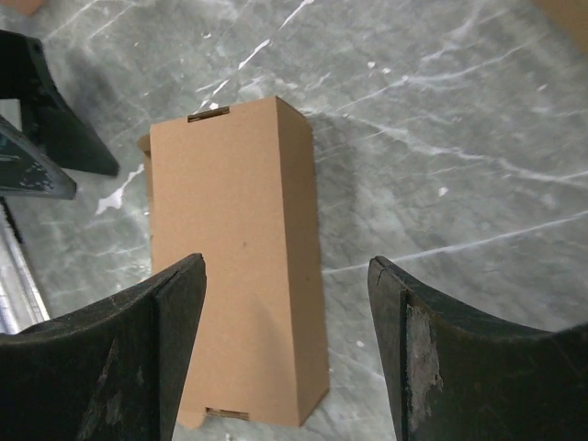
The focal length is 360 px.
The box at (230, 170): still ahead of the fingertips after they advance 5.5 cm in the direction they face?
Yep
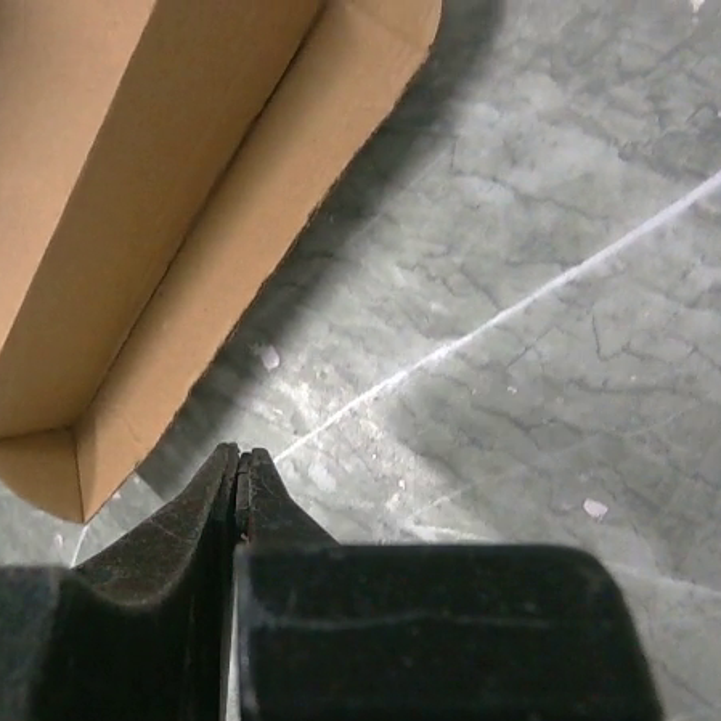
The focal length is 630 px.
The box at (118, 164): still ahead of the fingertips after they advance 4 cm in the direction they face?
Yep
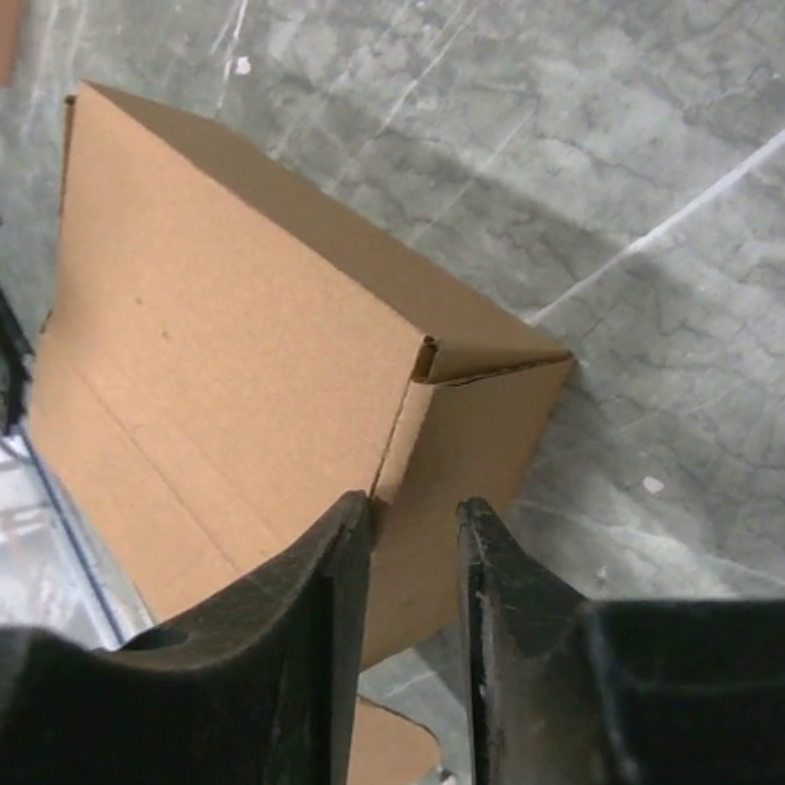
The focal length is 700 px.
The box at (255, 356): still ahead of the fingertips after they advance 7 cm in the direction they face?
Nope
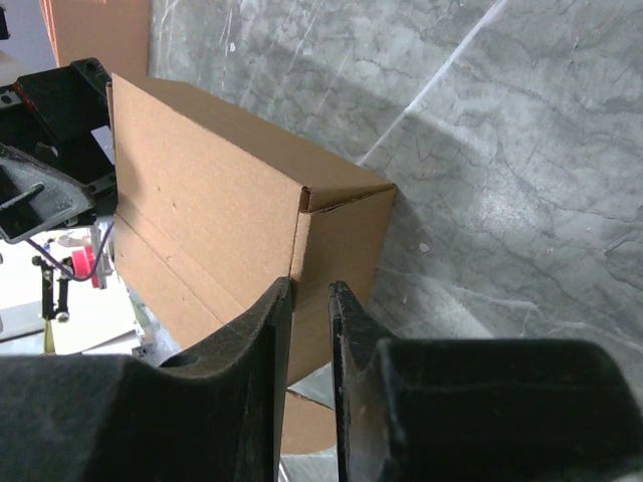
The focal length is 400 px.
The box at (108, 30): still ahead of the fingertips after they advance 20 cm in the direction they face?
Yep
